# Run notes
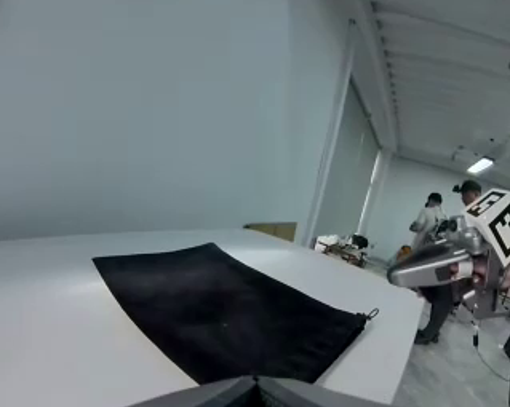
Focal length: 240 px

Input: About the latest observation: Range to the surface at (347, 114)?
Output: Approximately 2.69 m
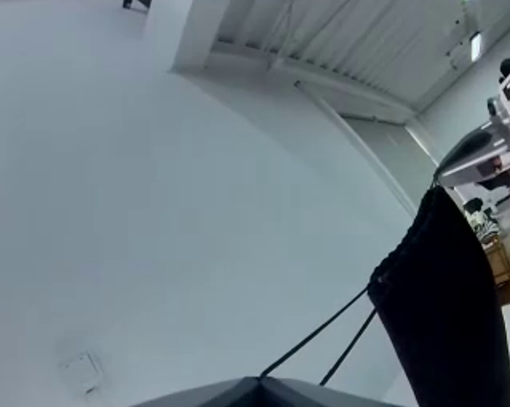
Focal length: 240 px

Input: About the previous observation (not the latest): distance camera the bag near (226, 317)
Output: Approximately 0.26 m
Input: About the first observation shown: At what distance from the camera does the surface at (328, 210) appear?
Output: Approximately 2.86 m
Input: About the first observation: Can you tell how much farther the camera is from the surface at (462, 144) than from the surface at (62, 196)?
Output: Approximately 3.08 m
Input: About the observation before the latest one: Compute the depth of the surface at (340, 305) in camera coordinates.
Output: Approximately 0.36 m
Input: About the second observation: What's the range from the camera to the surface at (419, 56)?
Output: Approximately 3.10 m
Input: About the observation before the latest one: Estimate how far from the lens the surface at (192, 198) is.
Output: Approximately 0.89 m
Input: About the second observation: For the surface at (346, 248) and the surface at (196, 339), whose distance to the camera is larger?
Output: The surface at (346, 248)
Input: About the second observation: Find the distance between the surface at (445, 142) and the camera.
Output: Approximately 4.09 m
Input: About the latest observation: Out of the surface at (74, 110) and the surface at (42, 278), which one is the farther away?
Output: The surface at (74, 110)
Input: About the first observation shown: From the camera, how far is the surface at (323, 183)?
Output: Approximately 1.88 m
